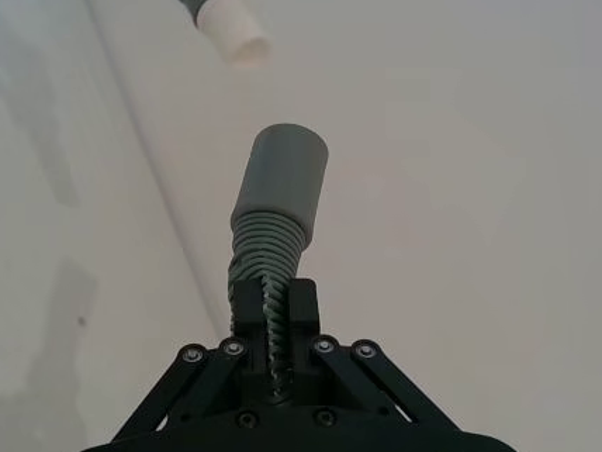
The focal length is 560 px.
From the viewpoint of this shot, is the cuff at 279,176 under 100 millimeters away?
nope
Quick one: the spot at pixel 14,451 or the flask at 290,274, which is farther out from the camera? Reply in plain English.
This photo doesn't show any flask.
